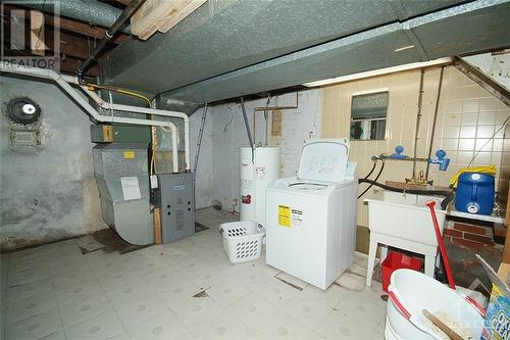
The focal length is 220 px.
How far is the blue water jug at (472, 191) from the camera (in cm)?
163.2
